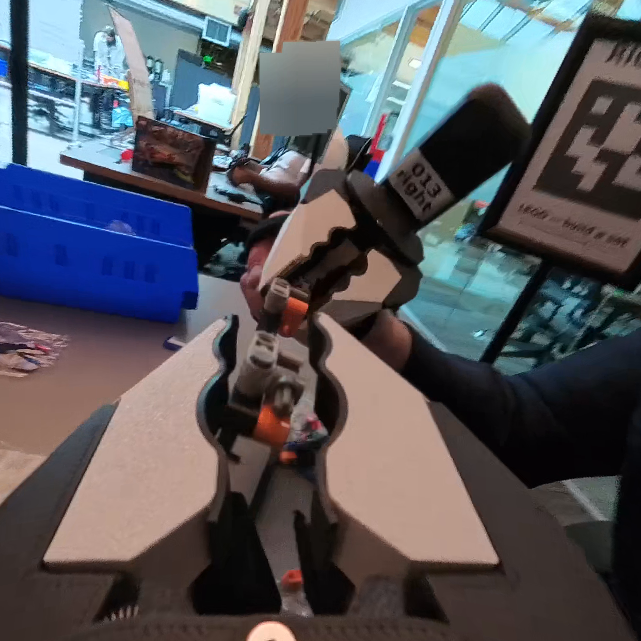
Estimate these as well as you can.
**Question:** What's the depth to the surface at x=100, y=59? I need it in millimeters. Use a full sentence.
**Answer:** From the viewpoint of this photo, the surface at x=100, y=59 is 4723 millimeters away.

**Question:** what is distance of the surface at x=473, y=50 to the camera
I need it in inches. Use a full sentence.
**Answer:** In this image, the depth of the surface at x=473, y=50 is roughly 160.1 inches.

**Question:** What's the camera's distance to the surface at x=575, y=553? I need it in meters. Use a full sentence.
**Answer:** In camera coordinates, the surface at x=575, y=553 has a depth of 0.065 meters.

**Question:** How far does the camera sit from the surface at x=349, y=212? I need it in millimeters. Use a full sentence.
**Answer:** The distance from the camera to the surface at x=349, y=212 is 254 millimeters.

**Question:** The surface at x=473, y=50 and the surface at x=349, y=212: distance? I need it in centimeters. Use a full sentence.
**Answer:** The vector from the surface at x=473, y=50 to the surface at x=349, y=212 has a length of 458.9 centimeters.

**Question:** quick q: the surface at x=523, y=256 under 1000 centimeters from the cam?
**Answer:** Yes.

